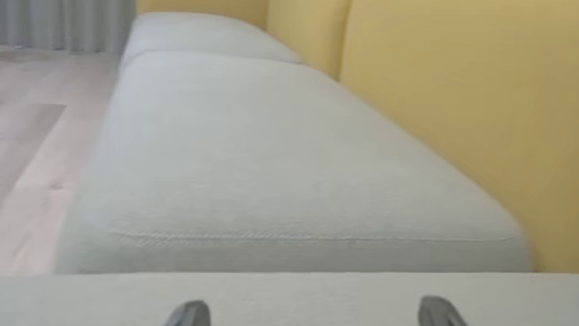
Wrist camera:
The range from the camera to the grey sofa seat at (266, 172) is 0.647 metres.
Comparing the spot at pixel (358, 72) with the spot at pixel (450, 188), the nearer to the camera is the spot at pixel (450, 188).
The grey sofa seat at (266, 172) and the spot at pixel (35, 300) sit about 0.346 metres from each other.
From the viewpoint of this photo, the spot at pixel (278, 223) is 0.565 metres away.
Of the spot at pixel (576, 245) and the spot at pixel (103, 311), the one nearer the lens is the spot at pixel (103, 311).
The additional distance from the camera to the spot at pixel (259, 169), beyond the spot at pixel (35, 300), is 0.311 metres.
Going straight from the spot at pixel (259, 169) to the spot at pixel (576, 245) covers 0.403 metres.
